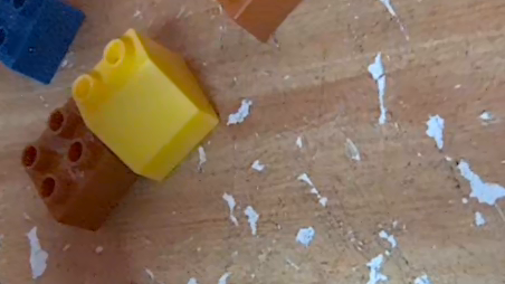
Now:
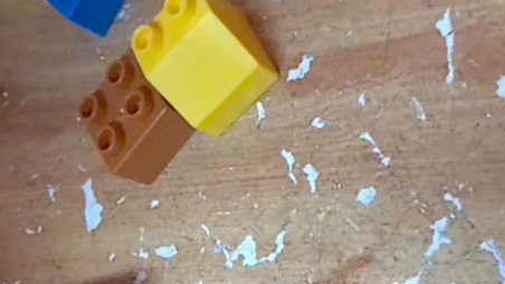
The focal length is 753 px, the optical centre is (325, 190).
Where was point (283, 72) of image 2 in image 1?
[223, 116]
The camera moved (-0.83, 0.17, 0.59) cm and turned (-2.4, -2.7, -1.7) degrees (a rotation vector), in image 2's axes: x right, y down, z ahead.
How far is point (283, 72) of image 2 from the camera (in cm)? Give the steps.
Same point in image 1: (223, 116)
Lens distortion: small, but non-square pixels can throw off triangulation
Depth ≈ 26.0 cm
